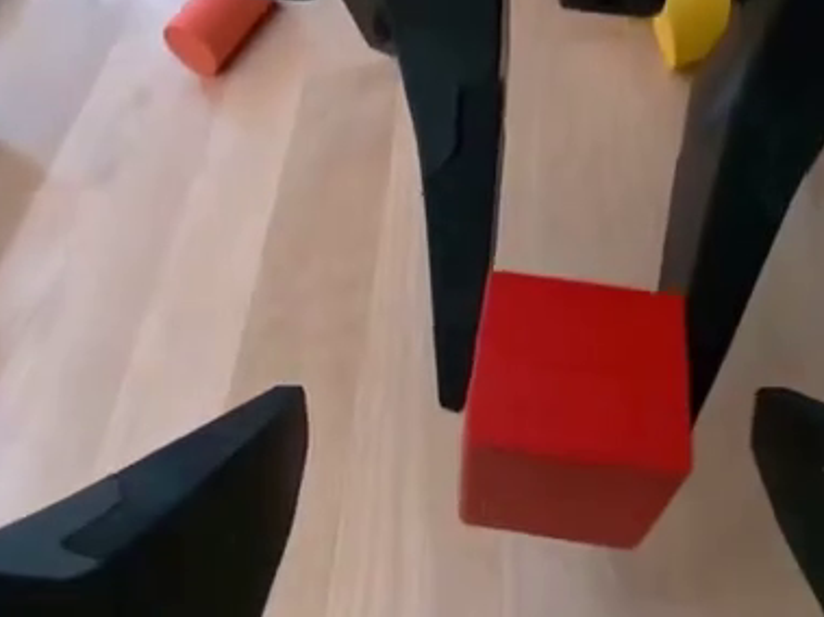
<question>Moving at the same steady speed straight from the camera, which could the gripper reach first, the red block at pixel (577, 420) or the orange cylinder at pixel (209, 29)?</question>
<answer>the red block</answer>
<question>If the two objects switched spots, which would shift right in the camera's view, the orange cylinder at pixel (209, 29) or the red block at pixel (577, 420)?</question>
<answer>the orange cylinder</answer>
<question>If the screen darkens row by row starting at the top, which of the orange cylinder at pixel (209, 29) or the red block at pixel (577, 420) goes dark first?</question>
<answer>the orange cylinder</answer>
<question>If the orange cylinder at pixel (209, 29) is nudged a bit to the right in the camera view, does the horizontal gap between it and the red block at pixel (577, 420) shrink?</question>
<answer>yes</answer>
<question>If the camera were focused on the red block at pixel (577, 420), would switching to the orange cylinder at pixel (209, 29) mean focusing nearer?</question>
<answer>no</answer>
